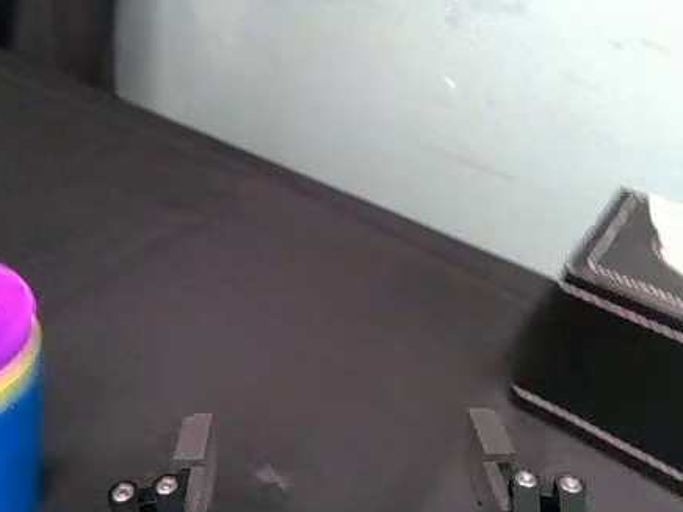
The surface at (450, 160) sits 30.3 inches from the camera.
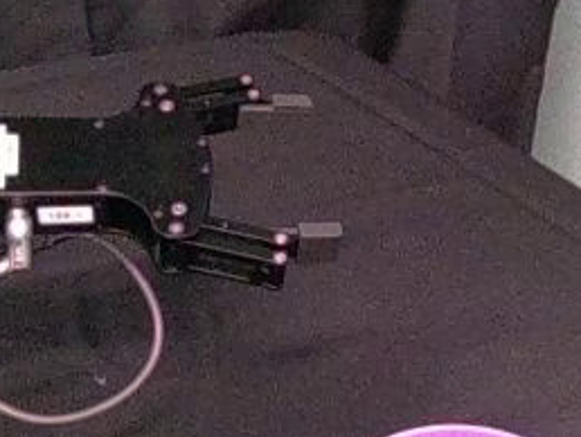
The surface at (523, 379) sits 17.4 inches from the camera.
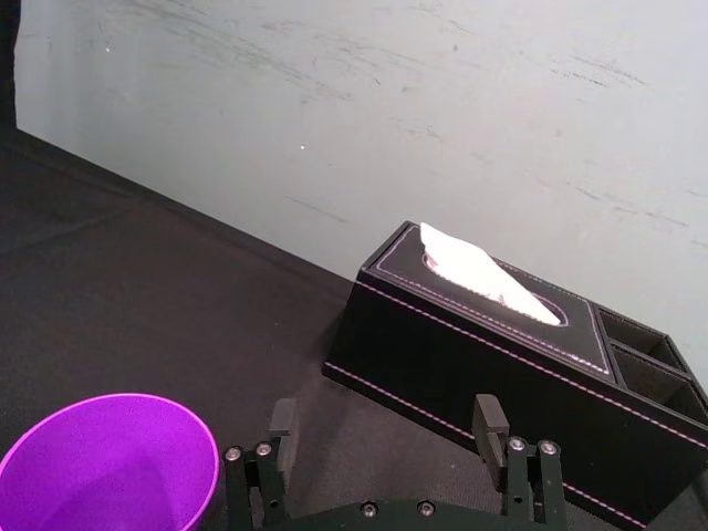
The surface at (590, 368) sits 10.4 inches from the camera.
